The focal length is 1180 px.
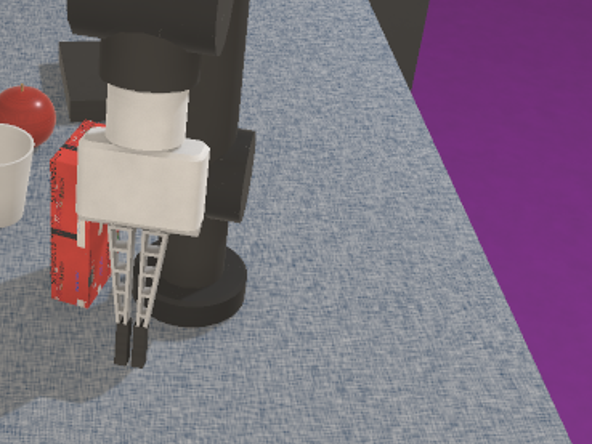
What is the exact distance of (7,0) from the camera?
177.0 centimetres

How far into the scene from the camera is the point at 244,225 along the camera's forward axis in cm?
136.8

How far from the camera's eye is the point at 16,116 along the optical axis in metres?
1.394

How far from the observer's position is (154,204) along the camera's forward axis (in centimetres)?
84.4

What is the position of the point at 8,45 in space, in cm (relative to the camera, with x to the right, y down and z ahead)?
(-40.6, -25.0, 165.6)

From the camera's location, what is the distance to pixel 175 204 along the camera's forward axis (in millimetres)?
843

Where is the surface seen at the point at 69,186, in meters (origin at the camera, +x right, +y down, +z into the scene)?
(-0.219, -0.034, 1.131)

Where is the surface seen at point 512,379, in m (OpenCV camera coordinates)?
(0.219, 0.159, 1.204)

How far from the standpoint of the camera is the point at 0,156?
133.0cm

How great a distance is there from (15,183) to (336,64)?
0.603 meters

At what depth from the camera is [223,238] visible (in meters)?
1.194

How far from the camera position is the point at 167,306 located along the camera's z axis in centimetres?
119.1

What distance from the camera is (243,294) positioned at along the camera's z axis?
1.231 m
